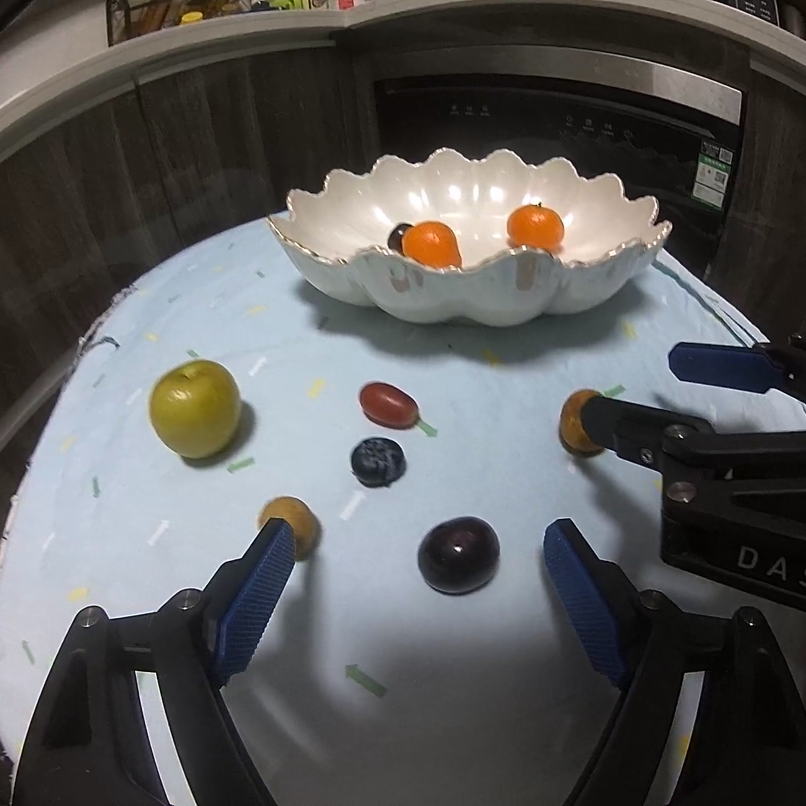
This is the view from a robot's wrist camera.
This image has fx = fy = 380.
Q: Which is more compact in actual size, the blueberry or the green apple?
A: blueberry
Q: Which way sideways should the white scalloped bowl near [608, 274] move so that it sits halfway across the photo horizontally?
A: left
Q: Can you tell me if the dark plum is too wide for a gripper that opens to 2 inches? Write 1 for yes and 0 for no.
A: 0
